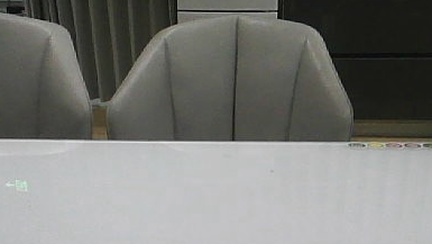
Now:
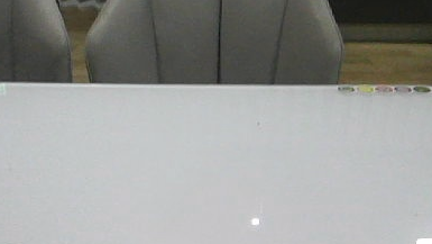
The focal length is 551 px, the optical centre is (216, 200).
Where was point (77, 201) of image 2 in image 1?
[91, 231]
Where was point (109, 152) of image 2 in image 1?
[124, 192]
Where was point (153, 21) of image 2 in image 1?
[171, 92]
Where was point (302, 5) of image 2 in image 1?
[312, 75]
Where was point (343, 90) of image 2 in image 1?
[354, 146]
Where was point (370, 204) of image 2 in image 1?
[383, 237]
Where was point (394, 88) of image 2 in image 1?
[403, 145]
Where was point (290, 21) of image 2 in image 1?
[300, 91]
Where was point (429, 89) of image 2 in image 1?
out of view
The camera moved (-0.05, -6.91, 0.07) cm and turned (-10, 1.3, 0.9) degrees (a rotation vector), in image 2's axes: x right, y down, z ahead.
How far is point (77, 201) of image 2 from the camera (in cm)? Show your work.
In image 1: (91, 231)
Lens distortion: small
Without the rotation = (91, 231) rotated by (10, -1.3, -0.9) degrees = (77, 136)
Parallax in y = 136 - 201 = -65 px
Pixels from centre = 136 - 200 = -64 px
Depth = (focal length * move down - pixels from centre * move ahead) / parallax = (551 * (-6.91) - (-64) * 0.07) / (-65) = (-3807.41 - (-4.48)) / (-65) = -3802.93 / (-65) = 58.5 cm
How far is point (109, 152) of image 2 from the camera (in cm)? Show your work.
In image 1: (124, 192)
Lens distortion: small
Without the rotation = (124, 192) rotated by (10, -1.3, -0.9) degrees = (108, 96)
Parallax in y = 96 - 152 = -56 px
Pixels from centre = 96 - 200 = -104 px
Depth = (focal length * move down - pixels from centre * move ahead) / parallax = (551 * (-6.91) - (-104) * 0.07) / (-56) = (-3807.41 - (-7.28)) / (-56) = -3800.13 / (-56) = 67.9 cm
